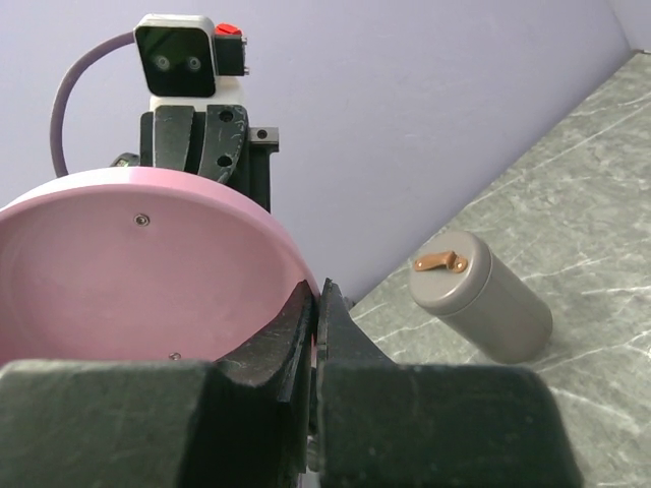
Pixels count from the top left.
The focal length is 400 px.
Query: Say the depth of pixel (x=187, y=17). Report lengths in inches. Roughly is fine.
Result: I'd say 9 inches.
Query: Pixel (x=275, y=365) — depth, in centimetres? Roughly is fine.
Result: Estimated at 7 centimetres.
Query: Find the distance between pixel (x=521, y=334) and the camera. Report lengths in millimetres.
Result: Approximately 480 millimetres.
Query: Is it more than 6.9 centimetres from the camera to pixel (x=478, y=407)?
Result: nope
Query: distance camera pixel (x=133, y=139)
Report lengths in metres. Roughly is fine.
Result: 0.69 metres.
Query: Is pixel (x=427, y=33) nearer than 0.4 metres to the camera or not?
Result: nope
